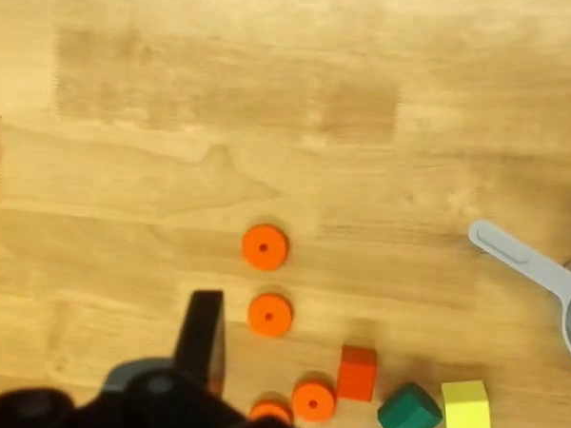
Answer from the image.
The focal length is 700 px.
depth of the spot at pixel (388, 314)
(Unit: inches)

Approx. 22.5 inches.

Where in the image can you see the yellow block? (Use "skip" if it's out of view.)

(466, 407)

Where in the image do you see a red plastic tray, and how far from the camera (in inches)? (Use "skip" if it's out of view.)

skip

